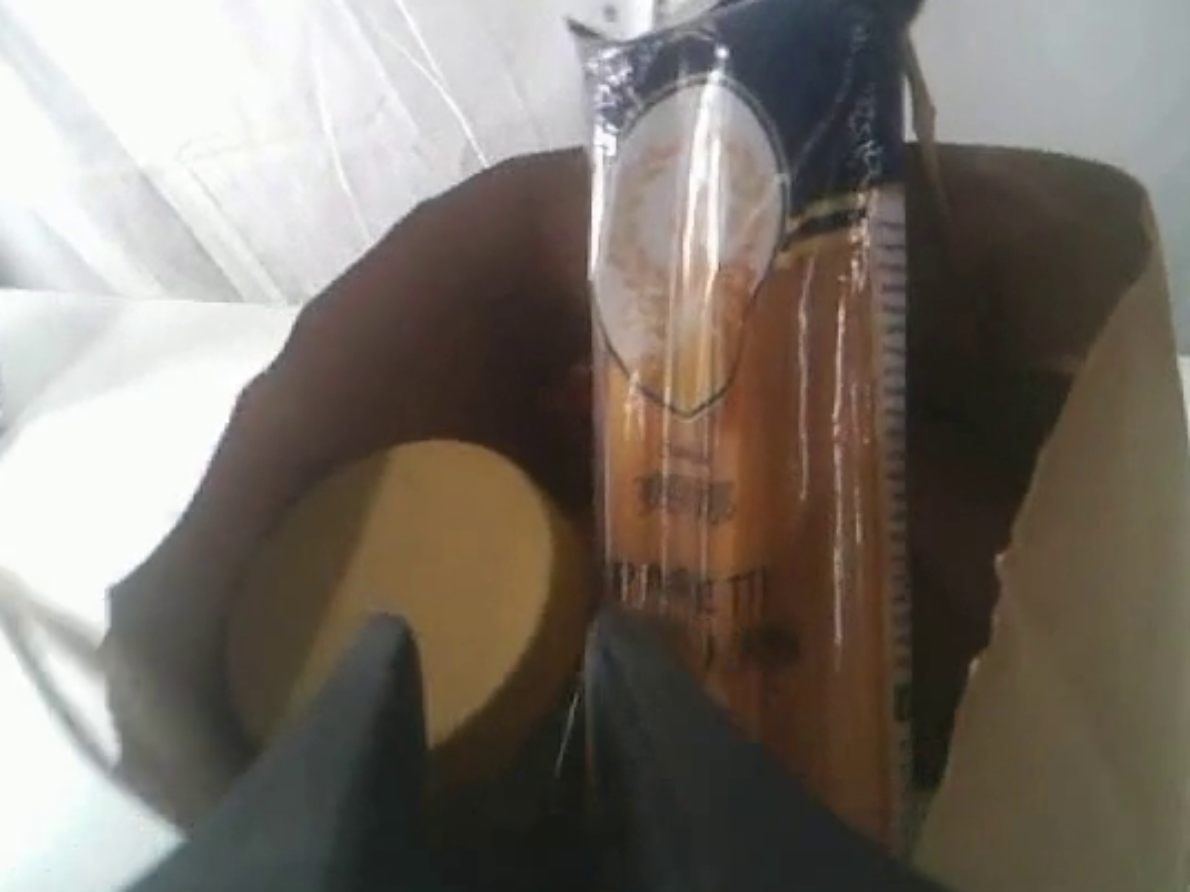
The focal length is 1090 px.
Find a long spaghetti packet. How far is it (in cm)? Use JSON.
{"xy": [748, 136], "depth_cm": 23.1}
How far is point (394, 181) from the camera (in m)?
0.824
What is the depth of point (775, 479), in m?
0.241
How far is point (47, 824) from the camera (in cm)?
54.8
